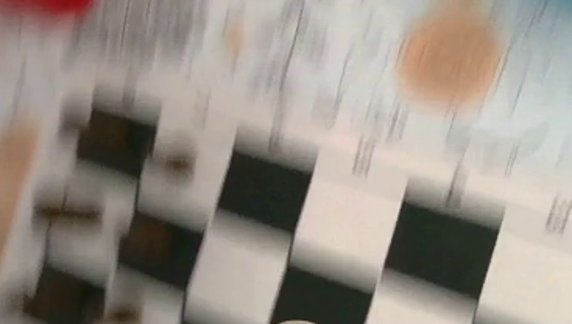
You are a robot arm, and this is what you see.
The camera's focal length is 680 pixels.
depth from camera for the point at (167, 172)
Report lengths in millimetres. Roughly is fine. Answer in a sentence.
Measured from the camera, the point at (167, 172) is 294mm away.
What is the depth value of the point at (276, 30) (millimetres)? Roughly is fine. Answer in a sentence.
In camera coordinates, the point at (276, 30) has a depth of 286mm.
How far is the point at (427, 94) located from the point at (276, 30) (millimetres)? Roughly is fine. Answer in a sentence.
A straight line from the point at (427, 94) to the point at (276, 30) would be 70mm long.
